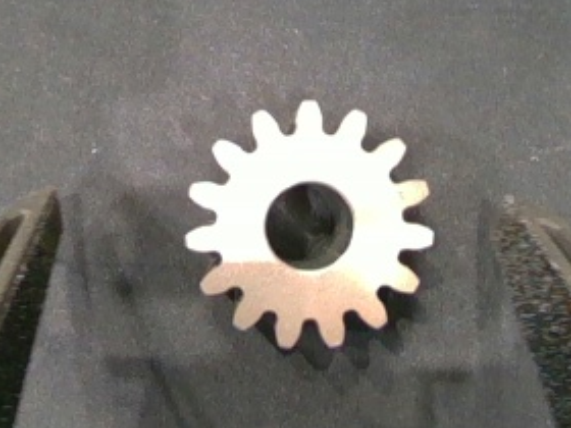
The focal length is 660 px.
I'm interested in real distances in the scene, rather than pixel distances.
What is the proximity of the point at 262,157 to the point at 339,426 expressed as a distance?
0.208 feet

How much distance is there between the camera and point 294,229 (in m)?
0.14

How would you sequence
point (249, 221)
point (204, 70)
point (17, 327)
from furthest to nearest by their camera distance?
point (204, 70) > point (249, 221) > point (17, 327)

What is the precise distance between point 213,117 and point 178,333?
0.150ft

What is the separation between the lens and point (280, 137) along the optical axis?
11.6 centimetres

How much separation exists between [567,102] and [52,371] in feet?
0.40

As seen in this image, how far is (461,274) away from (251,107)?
56mm

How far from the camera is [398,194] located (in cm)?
11.7

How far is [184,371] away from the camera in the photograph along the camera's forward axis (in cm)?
13.9

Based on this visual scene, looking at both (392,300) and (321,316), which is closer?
(321,316)

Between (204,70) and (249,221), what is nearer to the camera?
(249,221)

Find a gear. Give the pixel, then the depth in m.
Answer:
[308,223], 0.138 m

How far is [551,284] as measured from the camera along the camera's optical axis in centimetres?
10.5

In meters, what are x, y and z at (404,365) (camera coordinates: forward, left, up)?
(0.143, -0.025, -0.032)

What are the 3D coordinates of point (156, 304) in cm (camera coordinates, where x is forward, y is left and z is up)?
(13.7, 2.7, -1.9)

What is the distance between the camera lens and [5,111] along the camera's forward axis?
0.434 ft

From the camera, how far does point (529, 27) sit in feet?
0.47

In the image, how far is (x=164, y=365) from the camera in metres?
0.14
